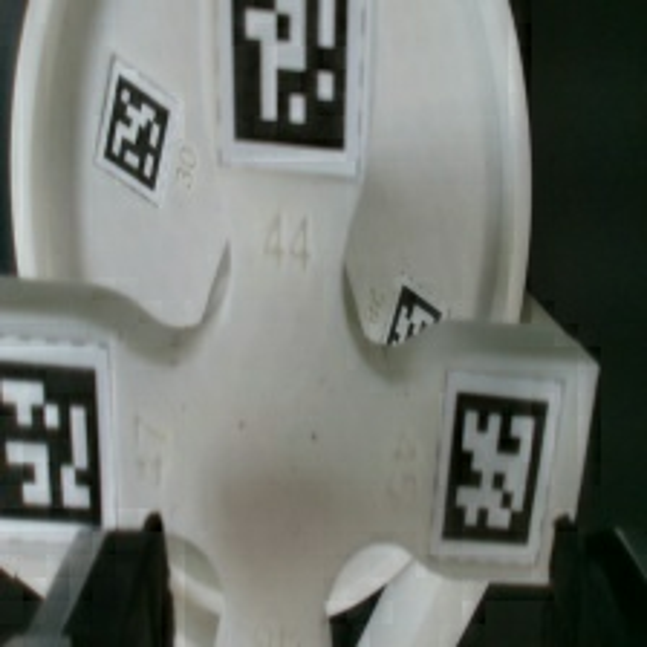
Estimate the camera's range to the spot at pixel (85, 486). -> I'd say 0.090 meters.
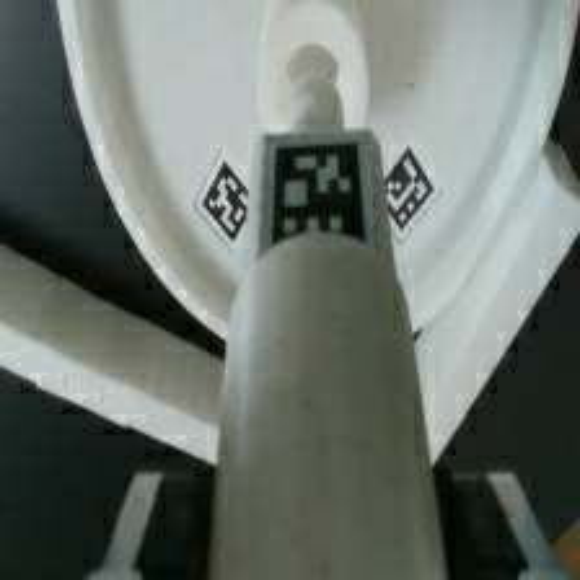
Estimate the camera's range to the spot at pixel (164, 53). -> I'd say 0.183 meters.
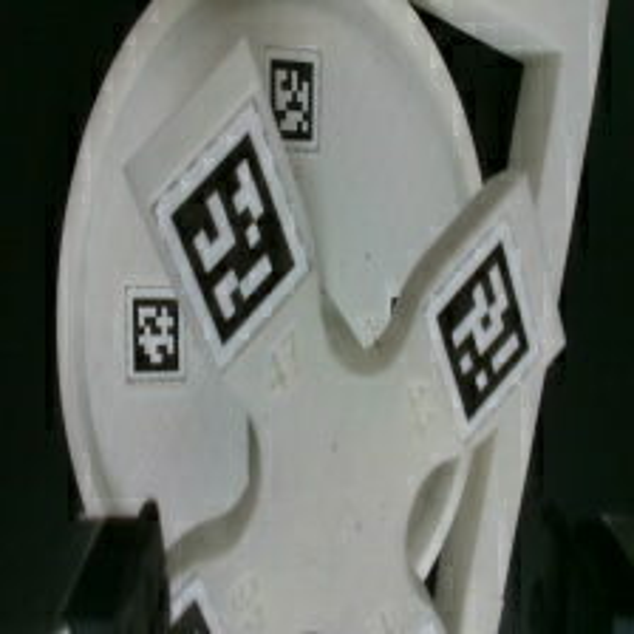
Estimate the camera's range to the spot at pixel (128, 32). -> I'd say 0.201 meters.
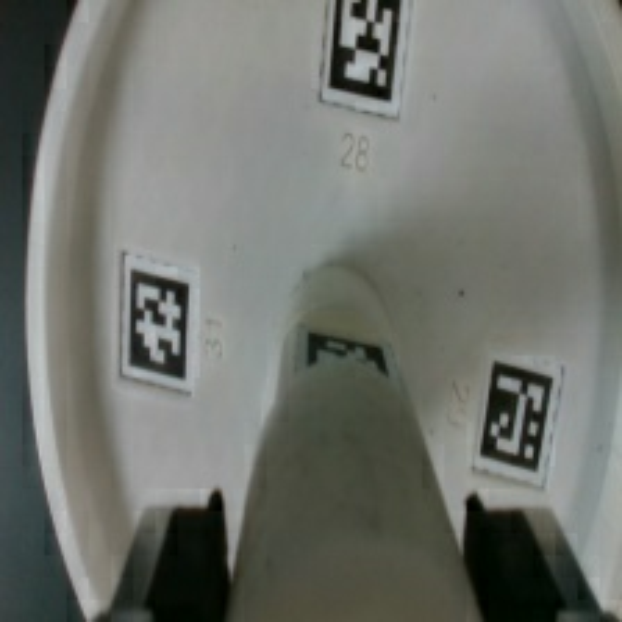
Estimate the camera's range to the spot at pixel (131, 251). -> I'd say 0.153 meters.
